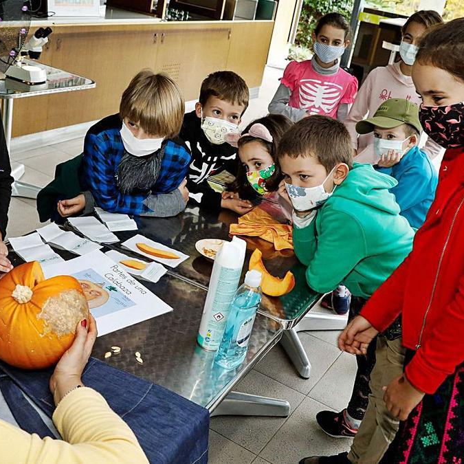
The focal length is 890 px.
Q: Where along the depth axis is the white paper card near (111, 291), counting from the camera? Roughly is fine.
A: roughly 2.0 metres
